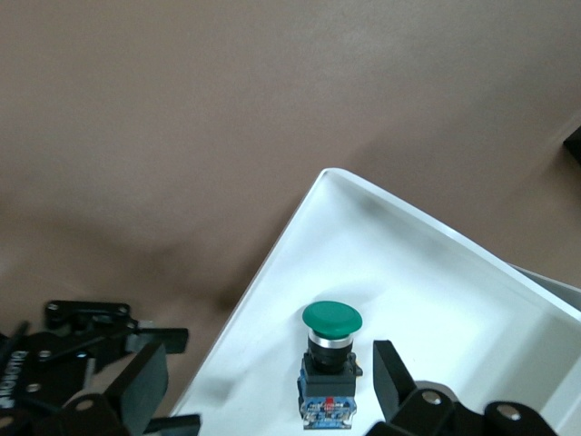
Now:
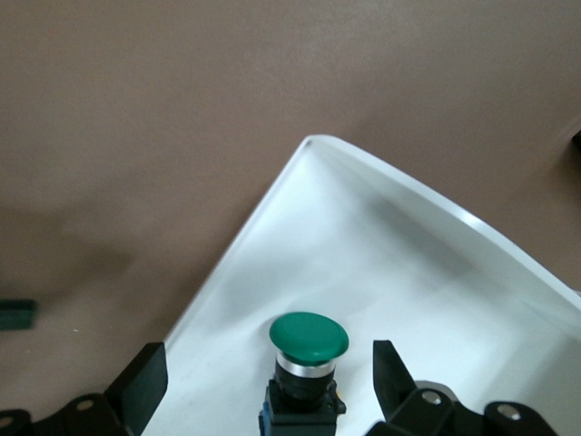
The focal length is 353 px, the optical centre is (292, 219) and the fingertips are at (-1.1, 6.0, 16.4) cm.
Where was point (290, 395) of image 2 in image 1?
[320, 362]
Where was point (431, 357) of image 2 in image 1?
[434, 334]
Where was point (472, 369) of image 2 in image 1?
[469, 343]
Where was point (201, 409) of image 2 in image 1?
[256, 376]
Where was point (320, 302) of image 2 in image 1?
[341, 292]
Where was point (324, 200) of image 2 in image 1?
[340, 214]
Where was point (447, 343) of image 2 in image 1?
[446, 323]
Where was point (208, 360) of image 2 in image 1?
[257, 338]
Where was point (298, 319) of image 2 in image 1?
[323, 306]
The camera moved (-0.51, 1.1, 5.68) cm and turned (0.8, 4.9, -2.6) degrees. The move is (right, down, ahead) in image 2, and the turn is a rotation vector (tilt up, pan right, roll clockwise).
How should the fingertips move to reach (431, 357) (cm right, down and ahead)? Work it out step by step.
Match in image 1: (434, 334)
Lens distortion: small
Corrected for the turn = (434, 334) rotated by (-0.8, -4.9, 2.6) degrees = (395, 342)
Parallax in x = 395 - 431 = -36 px
Pixels from centre = 395 - 292 = 103 px
Depth = (focal length * move right - pixels from centre * move ahead) / parallax = (353 * (-0.51) - 103 * 5.68) / (-36) = (-180.03 - 585.04) / (-36) = -765.07 / (-36) = 21.3 cm
Right of the camera = (x - centre x) * depth / focal length = (431 - 292) * 21.3 / 353 = 8.4 cm
Down from the camera = (y - centre y) * depth / focal length = (357 - 219) * 21.3 / 353 = 8.3 cm
From the fingertips = (right, down, depth) - fingertips = (8.4, 8.3, 21.3) - (-1.1, 6.0, 16.4) = (9.5, 2.3, 4.9) cm
Is that point where the fingertips would close? no
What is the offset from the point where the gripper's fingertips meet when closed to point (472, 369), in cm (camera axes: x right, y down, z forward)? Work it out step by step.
Match in image 1: (469, 343)
Lens distortion: small
Corrected for the turn = (469, 343) rotated by (-0.8, -4.9, 2.6) degrees = (428, 351)
Parallax in x = 428 - 472 = -44 px
Pixels from centre = 428 - 292 = 136 px
Depth = (focal length * move right - pixels from centre * move ahead) / parallax = (353 * (-0.51) - 136 * 5.68) / (-44) = (-180.03 - 772.48) / (-44) = -952.51 / (-44) = 21.6 cm
Right of the camera: about 11.2 cm
Down from the camera: about 9.3 cm
From the fingertips = (right, down, depth) - fingertips = (11.2, 9.3, 21.6) - (-1.1, 6.0, 16.4) = (12.3, 3.3, 5.2) cm
Is that point where the fingertips would close? no
